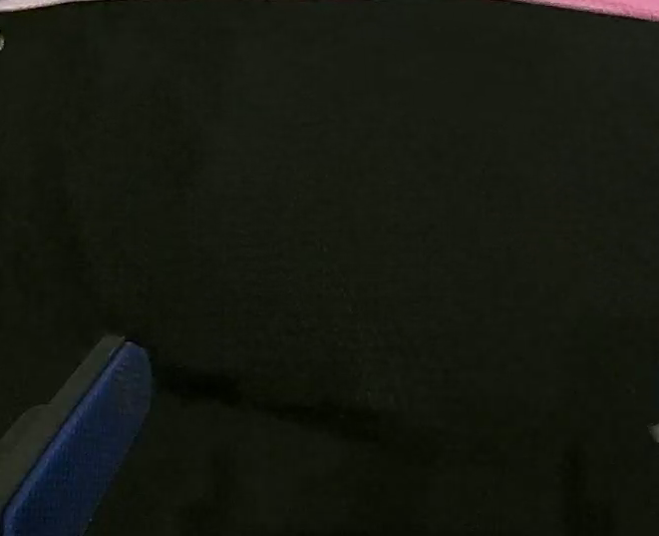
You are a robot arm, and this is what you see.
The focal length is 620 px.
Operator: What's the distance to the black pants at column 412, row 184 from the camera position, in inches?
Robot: About 8.6 inches.
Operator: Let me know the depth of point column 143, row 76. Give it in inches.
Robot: About 10.1 inches.
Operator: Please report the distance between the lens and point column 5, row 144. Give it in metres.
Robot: Point column 5, row 144 sits about 0.243 metres away.
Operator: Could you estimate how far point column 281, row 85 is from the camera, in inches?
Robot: The camera is 9.8 inches from point column 281, row 85.
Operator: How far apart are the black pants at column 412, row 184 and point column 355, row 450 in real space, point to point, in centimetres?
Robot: Approximately 9.8 centimetres.
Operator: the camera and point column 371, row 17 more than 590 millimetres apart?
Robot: nope
